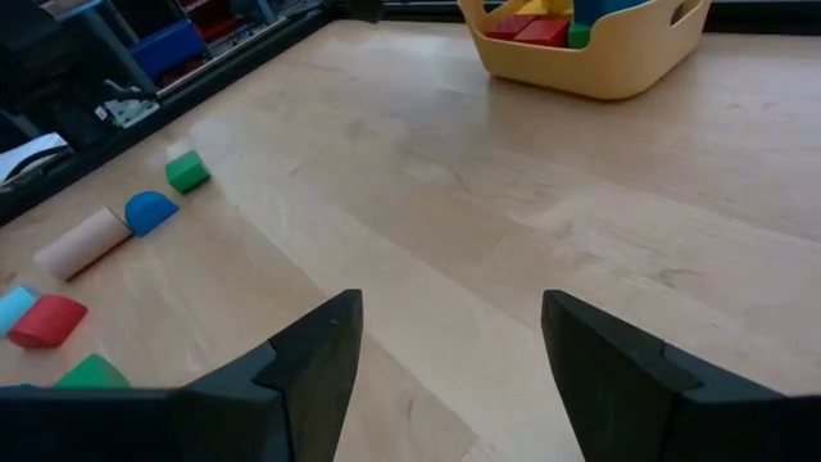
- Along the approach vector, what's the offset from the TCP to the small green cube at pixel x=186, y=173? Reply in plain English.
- 26.1 centimeters ahead.
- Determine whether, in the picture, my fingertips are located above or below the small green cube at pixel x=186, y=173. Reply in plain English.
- In the picture, the fingertips are below the small green cube at pixel x=186, y=173.
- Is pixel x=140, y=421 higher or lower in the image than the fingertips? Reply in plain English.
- Pixel x=140, y=421 is lower in the image.
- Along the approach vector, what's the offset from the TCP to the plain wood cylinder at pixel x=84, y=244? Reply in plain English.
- 20.5 centimeters ahead.
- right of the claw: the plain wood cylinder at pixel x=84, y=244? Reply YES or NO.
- NO
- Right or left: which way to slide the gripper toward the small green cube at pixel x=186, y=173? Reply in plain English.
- Left, that's it.
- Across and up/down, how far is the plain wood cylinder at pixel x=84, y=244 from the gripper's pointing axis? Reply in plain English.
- It's 26.9 centimeters to the left and 6.8 centimeters down in the gripper's frame.
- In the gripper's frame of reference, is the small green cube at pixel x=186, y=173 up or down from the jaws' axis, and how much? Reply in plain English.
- The TCP, moving up or down in the gripper's frame to center on the small green cube at pixel x=186, y=173, needs to go 2.4 centimeters down.
